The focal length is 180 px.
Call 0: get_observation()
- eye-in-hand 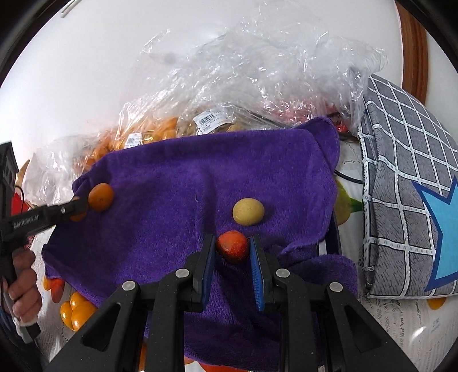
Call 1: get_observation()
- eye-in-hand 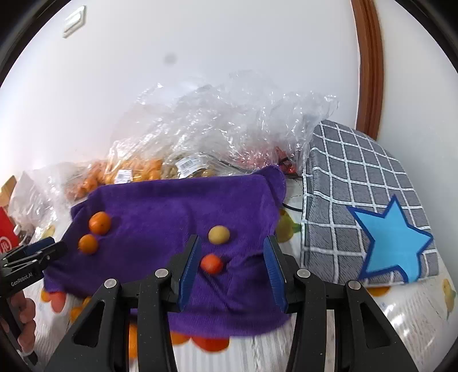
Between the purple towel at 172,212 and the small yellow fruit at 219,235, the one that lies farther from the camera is the purple towel.
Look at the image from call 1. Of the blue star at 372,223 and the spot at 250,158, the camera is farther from the spot at 250,158.
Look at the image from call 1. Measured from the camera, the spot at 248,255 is 6.9 inches away.
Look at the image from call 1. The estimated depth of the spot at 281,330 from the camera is 5.1 inches.
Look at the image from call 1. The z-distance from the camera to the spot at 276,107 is 9.3 inches.
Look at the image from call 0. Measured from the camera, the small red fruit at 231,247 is 4.4 inches away.
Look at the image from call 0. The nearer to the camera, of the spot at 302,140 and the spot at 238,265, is the spot at 238,265.
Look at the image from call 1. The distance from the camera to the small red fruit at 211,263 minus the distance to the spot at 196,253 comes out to 2.8 inches.
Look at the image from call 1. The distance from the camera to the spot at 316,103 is 10.5 inches.
